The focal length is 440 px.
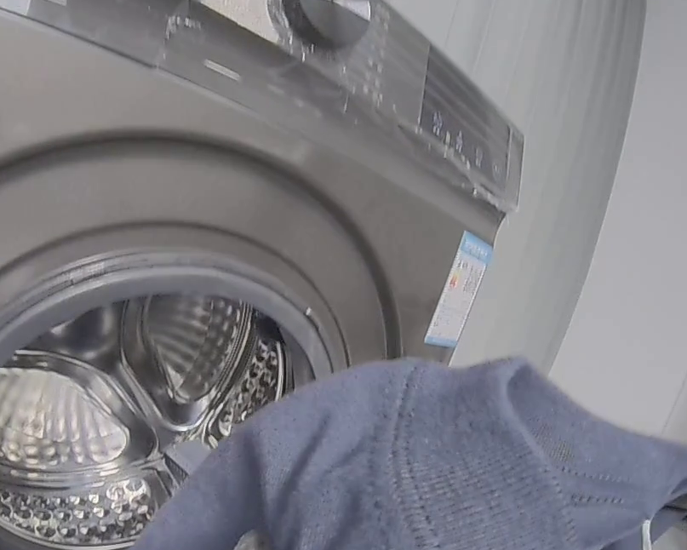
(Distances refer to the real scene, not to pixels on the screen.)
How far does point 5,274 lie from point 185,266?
0.328 feet

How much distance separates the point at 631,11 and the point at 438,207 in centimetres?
274.2

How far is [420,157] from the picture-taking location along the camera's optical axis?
0.340 meters

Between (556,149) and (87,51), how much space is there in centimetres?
186.1

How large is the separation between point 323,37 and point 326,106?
0.045 meters

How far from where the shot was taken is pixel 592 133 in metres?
1.928

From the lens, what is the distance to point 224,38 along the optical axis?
0.706ft

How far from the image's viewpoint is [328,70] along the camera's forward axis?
0.258 meters

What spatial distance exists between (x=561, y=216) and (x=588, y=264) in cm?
60.1

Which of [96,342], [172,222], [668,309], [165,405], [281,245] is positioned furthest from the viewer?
[668,309]

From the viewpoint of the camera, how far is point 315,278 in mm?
323

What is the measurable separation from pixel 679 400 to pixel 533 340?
0.872 metres

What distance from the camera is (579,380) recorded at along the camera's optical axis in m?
2.223

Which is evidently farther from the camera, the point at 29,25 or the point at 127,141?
the point at 127,141

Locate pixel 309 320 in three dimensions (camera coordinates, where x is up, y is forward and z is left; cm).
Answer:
(-3.3, 32.3, 2.5)

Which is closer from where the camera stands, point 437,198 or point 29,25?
point 29,25

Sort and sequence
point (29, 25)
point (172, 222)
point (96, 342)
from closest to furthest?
point (29, 25) < point (172, 222) < point (96, 342)

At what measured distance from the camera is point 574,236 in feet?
6.676

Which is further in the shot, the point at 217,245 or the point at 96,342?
the point at 96,342

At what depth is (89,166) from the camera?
0.200 meters

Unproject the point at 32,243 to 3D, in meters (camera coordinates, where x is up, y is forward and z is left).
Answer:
(0.018, 0.191, 0.157)

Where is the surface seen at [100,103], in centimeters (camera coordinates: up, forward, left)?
(8.6, 18.7, 11.6)

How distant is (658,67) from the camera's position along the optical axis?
86.53 inches
